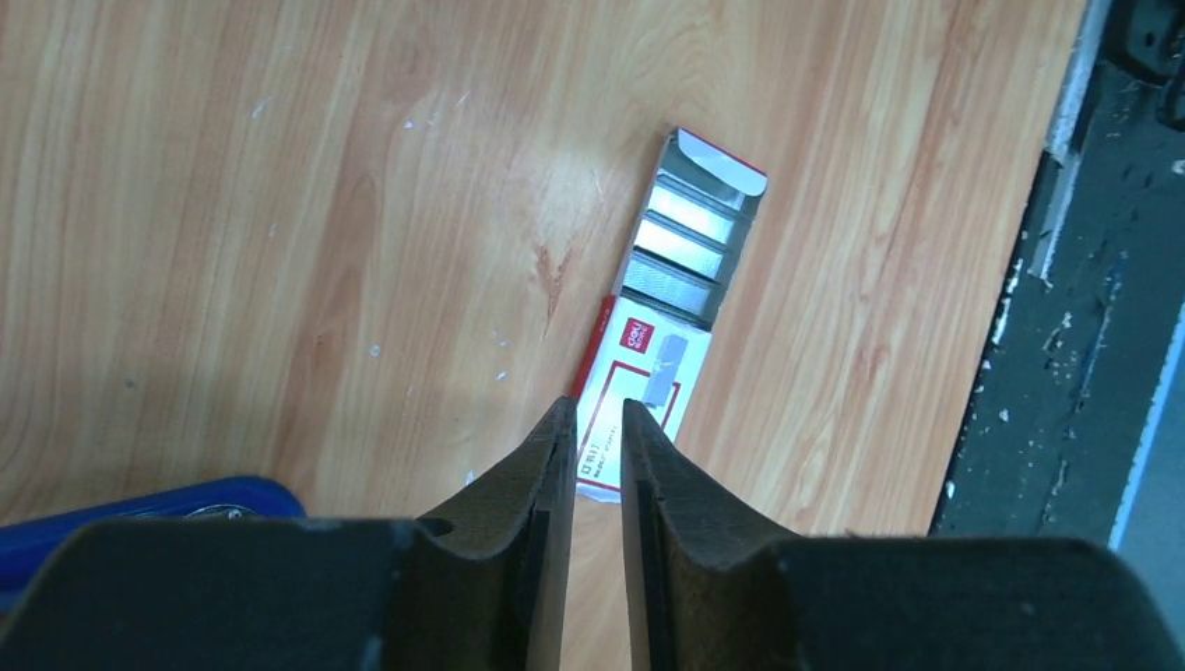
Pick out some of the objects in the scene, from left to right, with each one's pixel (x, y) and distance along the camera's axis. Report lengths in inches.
- blue plastic object: [169, 505]; 6.5 in
- red and white box: [650, 340]; 8.0 in

